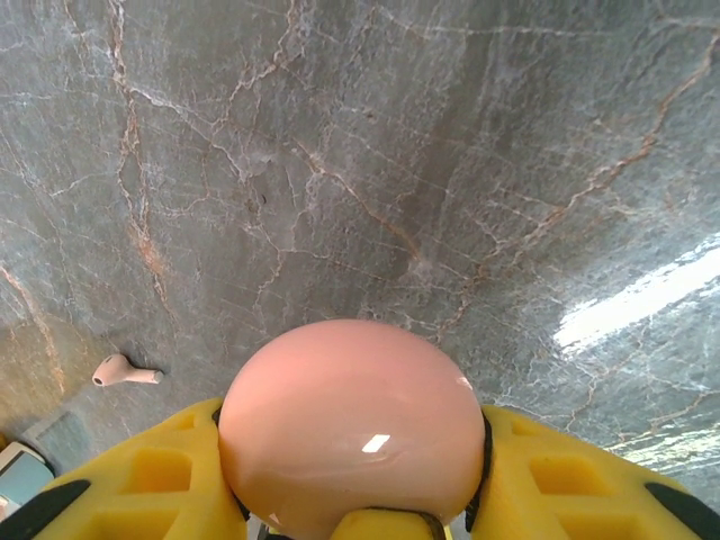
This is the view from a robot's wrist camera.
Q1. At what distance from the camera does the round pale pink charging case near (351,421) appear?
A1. 6.8 cm

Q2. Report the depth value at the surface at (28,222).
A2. 18.0 cm

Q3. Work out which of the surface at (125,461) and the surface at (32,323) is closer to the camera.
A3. the surface at (125,461)

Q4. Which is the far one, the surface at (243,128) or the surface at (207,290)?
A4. the surface at (207,290)

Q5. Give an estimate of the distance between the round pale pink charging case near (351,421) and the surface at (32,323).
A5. 24.5 cm

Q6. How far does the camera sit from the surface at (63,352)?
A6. 24.3 cm

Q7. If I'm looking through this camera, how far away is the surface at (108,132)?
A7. 13.2 cm

